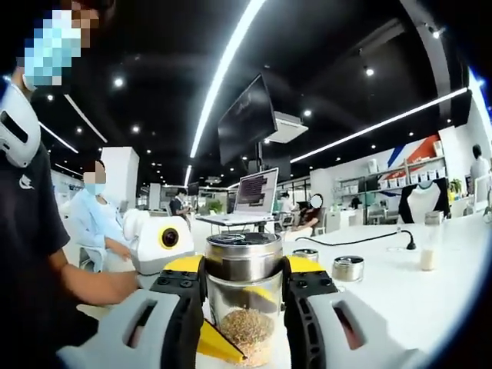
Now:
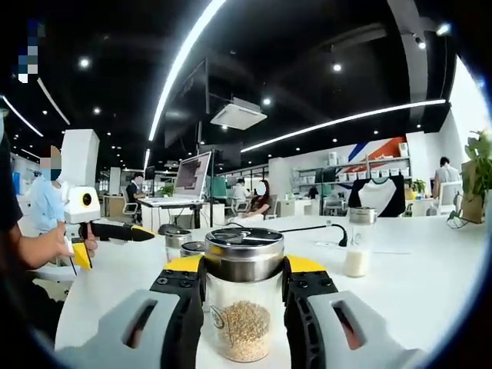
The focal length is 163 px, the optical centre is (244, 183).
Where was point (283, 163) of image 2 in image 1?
[324, 174]
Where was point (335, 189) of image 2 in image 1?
[377, 197]
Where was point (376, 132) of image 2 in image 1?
[411, 134]
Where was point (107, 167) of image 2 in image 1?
[146, 183]
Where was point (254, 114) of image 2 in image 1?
[296, 127]
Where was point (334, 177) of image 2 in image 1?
[376, 185]
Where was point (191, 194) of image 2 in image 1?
[258, 210]
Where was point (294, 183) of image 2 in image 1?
[337, 194]
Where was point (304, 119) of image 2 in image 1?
[343, 127]
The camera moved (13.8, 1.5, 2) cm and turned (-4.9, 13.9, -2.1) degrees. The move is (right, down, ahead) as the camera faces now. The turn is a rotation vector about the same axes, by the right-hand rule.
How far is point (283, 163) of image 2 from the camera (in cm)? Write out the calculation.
In image 1: (324, 174)
Lens distortion: too large to triangulate
Estimated depth ≈ 568.7 cm
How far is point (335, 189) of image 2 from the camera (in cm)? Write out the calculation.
In image 1: (377, 197)
Lens distortion: too large to triangulate
Estimated depth ≈ 457.0 cm
